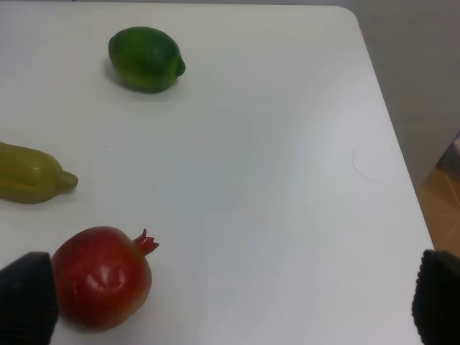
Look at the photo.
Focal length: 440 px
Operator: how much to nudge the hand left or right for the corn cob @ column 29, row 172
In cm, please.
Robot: 18.2 cm left.
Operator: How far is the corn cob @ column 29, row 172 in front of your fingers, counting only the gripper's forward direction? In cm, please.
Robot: 28.6 cm.
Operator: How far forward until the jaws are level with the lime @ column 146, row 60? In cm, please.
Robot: 40.2 cm.
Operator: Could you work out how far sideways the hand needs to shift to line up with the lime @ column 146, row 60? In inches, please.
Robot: 3.3 in left.
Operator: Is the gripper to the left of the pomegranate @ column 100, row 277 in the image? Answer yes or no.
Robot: No.
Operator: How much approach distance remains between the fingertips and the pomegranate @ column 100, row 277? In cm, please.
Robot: 15.9 cm.
